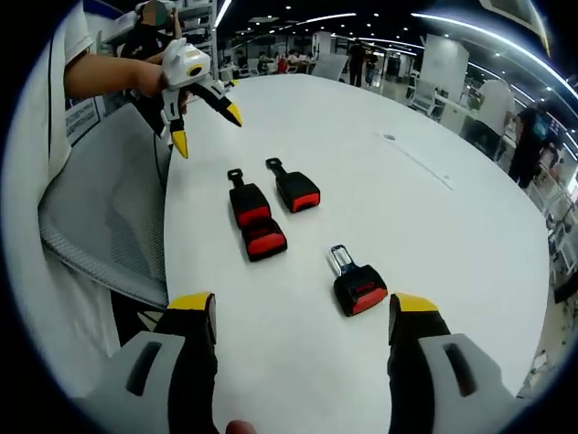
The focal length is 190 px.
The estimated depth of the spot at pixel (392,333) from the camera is 6.3 cm.
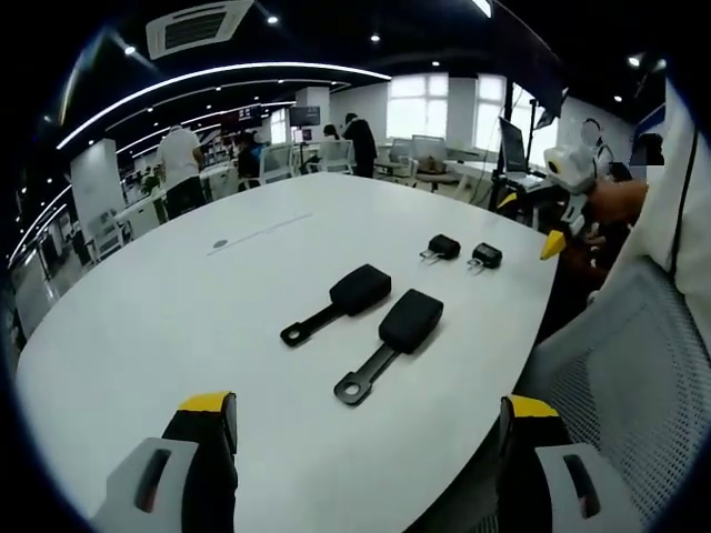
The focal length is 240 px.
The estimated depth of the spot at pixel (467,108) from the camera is 302.2 cm.
